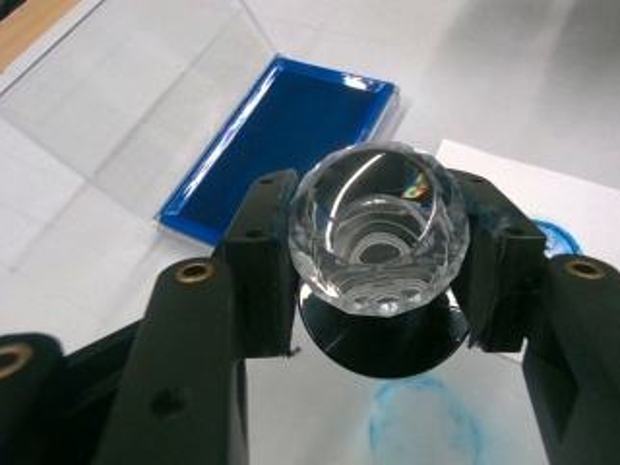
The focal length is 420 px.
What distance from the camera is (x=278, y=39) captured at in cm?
31.0

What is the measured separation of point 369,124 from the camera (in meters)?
0.236

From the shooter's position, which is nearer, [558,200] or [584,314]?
[584,314]

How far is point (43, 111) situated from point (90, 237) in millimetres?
84

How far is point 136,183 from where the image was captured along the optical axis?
0.263 m

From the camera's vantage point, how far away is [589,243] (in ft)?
0.636

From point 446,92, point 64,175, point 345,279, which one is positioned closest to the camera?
point 345,279

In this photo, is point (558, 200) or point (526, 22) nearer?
point (558, 200)

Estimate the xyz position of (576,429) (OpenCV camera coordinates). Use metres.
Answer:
(0.039, 0.029, 0.058)

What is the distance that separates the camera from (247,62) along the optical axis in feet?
0.990

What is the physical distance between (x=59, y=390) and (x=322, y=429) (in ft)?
0.460

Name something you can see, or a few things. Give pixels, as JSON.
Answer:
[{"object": "faceted clear crystal handle", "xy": [378, 227]}]

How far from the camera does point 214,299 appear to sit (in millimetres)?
71

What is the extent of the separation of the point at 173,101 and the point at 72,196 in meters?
0.089

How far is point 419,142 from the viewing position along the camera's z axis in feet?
0.794

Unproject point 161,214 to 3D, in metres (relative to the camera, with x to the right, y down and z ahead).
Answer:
(-0.078, -0.010, 0.232)

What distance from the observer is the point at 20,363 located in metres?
0.060

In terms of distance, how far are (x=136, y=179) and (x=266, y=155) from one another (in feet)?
0.278
